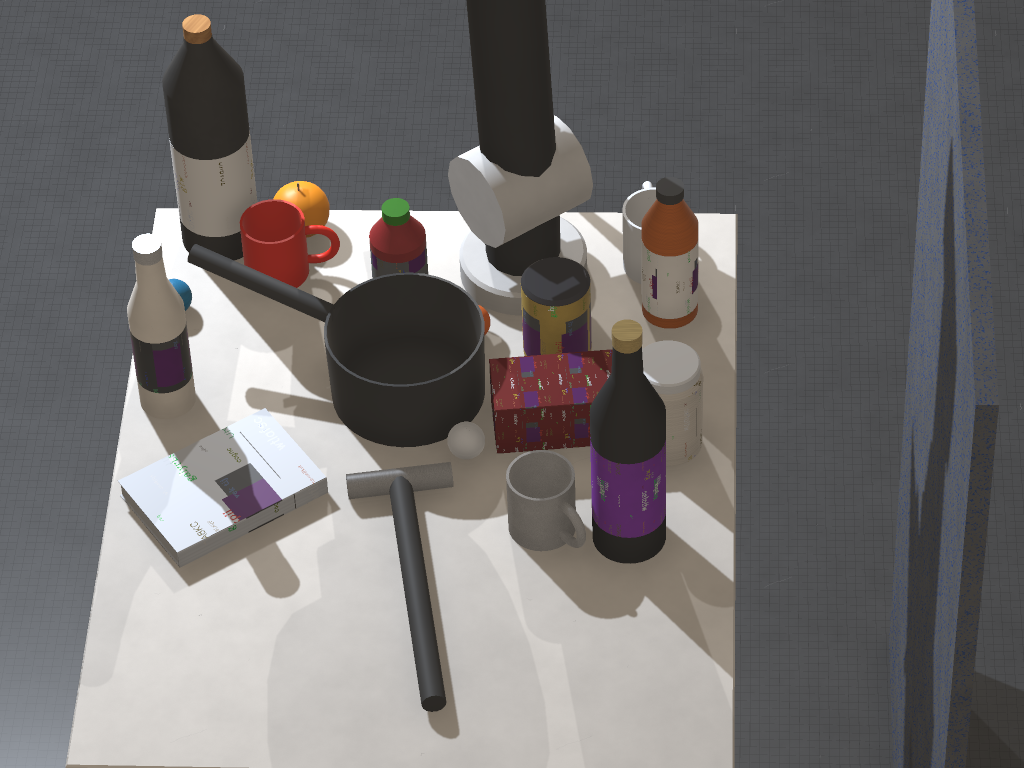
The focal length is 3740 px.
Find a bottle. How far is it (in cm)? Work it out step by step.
Position in the image: (159, 335)
Edges: (130, 330), (185, 322)
Span in the image = √((185 - 130)² + (330 - 322)²) = 56 px
Actual span ≈ 5.7 cm
Distance from the camera = focal length · actual span / span in the image = 3740 · 5.7 / 56 = 380.7 cm
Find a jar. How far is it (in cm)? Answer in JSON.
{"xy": [678, 396], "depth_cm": 384.8}
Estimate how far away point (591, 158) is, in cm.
537.4
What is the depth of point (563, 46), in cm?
554.6
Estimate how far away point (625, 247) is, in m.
4.102
